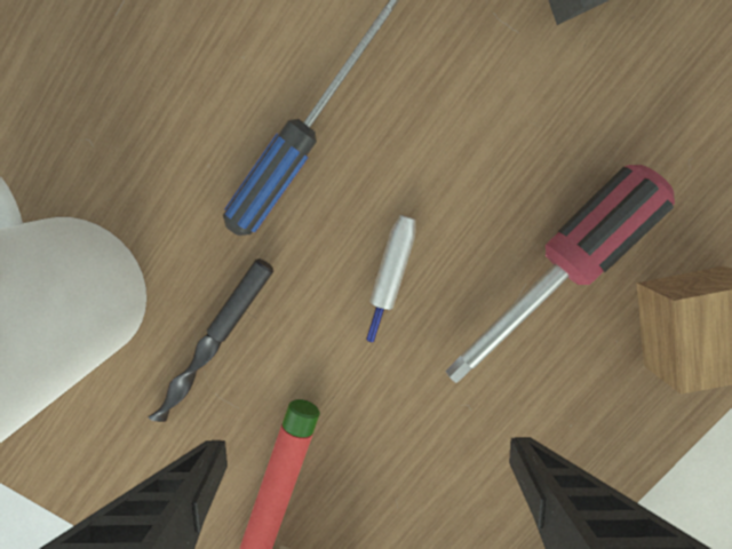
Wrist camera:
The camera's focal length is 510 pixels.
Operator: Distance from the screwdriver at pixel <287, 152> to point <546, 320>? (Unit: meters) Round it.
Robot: approx 0.14m
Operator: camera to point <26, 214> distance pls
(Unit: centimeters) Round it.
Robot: It's about 22cm away.
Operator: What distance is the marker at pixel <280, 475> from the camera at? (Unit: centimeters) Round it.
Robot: 23cm.
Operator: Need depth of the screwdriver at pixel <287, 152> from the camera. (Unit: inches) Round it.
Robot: It's about 8in away.
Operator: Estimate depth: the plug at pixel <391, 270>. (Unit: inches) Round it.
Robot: Estimated at 9in.
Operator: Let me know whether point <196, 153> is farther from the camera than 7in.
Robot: yep
